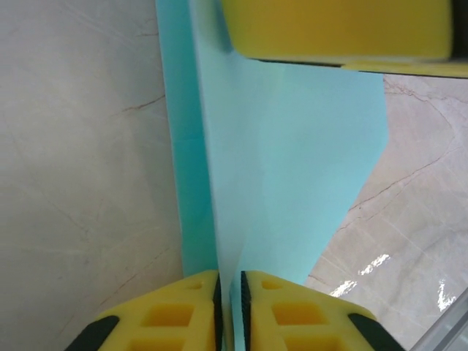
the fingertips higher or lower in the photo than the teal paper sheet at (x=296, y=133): lower
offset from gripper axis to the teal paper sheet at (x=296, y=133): right: 2.4 cm / up: 4.0 cm
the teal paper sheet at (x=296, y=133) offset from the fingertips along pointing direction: 3.5 cm
